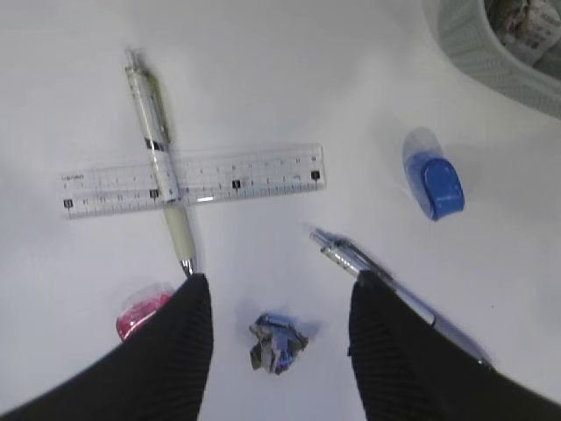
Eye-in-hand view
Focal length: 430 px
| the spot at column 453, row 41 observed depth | 22 centimetres. |
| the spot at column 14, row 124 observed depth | 27 centimetres. |
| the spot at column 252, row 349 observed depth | 28 centimetres. |
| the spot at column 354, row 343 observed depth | 11 centimetres. |
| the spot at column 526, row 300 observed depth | 28 centimetres. |
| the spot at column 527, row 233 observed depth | 27 centimetres. |
